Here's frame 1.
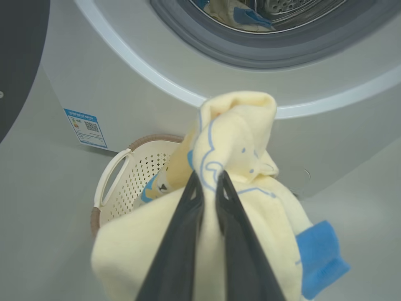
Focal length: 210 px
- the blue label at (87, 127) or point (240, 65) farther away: blue label at (87, 127)
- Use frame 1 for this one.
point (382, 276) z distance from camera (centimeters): 45.6
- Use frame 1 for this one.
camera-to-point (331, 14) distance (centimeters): 23.6
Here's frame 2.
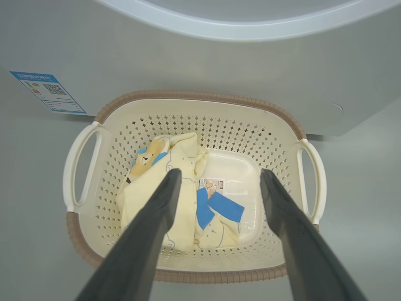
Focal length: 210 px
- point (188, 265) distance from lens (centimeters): 26.5
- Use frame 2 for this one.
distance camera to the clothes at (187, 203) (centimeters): 33.2
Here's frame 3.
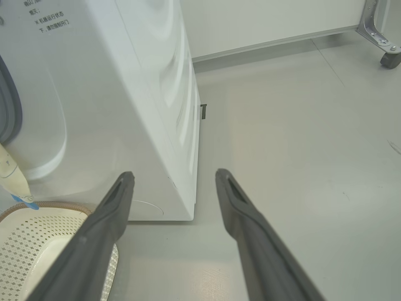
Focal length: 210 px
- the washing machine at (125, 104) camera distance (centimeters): 21.5
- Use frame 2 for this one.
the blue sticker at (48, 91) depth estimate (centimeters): 32.3
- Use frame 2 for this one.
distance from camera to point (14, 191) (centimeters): 38.8
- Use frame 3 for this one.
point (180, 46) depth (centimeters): 46.5
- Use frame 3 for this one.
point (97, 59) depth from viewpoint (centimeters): 17.6
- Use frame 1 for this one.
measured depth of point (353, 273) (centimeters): 45.1
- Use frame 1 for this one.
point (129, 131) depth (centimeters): 40.7
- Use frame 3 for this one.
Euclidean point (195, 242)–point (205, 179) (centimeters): 16.4
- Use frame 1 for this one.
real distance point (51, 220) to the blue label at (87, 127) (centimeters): 20.1
